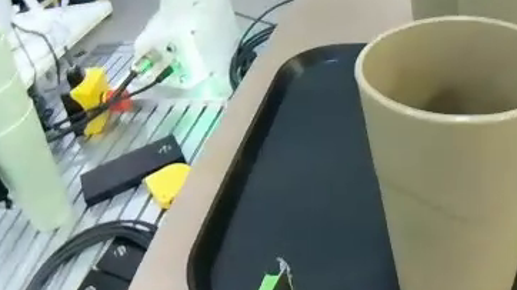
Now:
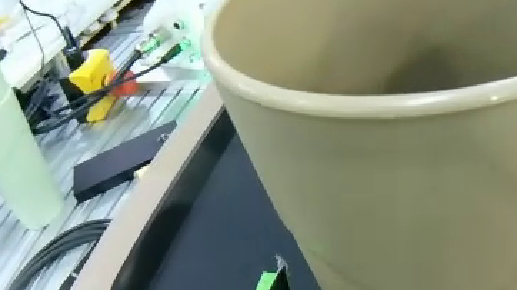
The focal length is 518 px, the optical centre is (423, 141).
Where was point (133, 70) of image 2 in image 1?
[129, 89]
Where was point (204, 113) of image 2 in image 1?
[233, 127]
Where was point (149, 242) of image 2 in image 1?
[211, 225]
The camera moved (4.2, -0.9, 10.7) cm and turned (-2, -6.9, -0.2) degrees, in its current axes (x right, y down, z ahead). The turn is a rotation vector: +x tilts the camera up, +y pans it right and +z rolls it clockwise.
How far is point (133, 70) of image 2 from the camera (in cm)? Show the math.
Same point in image 1: (129, 89)
Lens distortion: too large to triangulate
Depth by eye ~ 64.8 cm
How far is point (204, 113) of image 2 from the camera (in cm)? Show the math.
Same point in image 1: (233, 127)
Lens distortion: too large to triangulate
Depth by eye ~ 35.1 cm
